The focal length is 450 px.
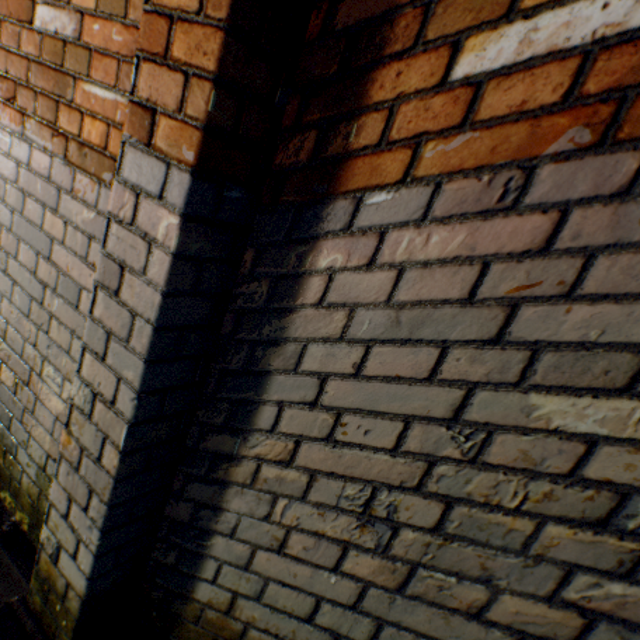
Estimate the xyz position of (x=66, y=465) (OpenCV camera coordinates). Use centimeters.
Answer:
(-75, 44, 133)

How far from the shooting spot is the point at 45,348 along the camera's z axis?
1798 mm

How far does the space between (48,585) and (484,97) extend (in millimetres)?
1836

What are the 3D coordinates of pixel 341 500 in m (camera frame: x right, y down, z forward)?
(0.06, 0.44, 1.07)

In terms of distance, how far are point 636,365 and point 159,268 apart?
0.98 meters

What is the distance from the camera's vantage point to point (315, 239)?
1079 mm

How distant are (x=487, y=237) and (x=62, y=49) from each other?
1.57 metres

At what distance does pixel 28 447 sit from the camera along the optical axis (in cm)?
191

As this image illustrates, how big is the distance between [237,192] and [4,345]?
1526mm

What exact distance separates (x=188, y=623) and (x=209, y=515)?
1.33 feet

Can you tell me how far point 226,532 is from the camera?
50.6 inches

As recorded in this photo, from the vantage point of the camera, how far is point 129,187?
110 cm

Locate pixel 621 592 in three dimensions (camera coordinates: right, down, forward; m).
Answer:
(0.54, 0.49, 0.75)

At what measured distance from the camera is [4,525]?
6.43ft

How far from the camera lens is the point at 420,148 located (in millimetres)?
929

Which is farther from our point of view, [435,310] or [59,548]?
[59,548]

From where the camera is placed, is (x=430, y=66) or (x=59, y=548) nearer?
(x=430, y=66)

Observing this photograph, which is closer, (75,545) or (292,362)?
(292,362)

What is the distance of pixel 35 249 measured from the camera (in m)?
1.80

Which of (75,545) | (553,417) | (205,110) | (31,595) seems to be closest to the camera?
(553,417)

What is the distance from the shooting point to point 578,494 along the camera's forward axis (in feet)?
2.58

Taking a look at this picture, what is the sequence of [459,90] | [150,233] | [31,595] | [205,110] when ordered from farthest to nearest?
[31,595]
[150,233]
[205,110]
[459,90]

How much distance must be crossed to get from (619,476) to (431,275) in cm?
50
